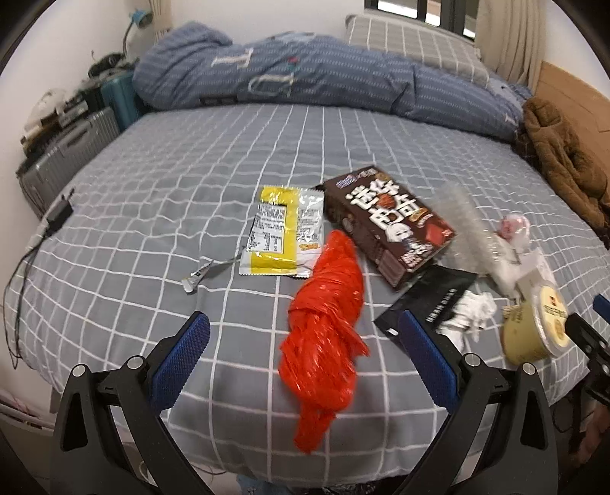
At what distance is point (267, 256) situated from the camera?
0.234 meters

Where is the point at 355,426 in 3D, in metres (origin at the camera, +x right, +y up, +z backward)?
(0.042, -0.140, -0.145)

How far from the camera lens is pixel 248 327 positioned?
7.79 inches

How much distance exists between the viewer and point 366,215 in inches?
9.49

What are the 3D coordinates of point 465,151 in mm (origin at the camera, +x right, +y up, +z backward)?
(486, 296, -532)

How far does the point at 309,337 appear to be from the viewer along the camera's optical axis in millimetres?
150

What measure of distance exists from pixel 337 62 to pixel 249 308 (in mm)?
725

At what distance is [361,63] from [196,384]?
32.54 inches

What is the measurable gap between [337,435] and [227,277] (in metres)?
0.183

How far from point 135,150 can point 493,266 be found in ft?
2.716

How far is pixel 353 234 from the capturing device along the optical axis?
0.264 m

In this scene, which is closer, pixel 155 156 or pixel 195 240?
pixel 195 240

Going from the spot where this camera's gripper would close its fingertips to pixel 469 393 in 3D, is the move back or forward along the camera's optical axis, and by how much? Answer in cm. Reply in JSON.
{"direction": "back", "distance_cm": 8.2}

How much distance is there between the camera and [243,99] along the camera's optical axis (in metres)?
0.667

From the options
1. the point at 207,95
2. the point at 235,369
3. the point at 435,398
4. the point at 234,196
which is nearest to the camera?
the point at 435,398

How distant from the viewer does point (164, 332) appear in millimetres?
192

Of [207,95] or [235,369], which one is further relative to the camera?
[207,95]

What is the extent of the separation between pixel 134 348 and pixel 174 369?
17.0 centimetres

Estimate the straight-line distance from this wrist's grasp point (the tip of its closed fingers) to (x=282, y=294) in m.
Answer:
0.094

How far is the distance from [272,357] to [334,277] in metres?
0.085

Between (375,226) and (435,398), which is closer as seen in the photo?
(435,398)

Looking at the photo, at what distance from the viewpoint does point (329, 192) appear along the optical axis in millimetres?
271

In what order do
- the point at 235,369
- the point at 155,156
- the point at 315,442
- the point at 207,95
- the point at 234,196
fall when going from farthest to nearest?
the point at 207,95
the point at 155,156
the point at 234,196
the point at 235,369
the point at 315,442

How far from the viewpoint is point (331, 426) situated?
0.146 m

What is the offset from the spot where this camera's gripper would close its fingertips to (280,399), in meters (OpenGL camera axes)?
(-0.018, -0.083, -0.028)

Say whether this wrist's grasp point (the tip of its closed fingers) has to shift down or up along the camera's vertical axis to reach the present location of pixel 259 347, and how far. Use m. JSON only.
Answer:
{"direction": "down", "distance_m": 0.048}

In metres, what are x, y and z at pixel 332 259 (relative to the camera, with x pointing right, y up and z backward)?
(0.028, -0.008, -0.218)
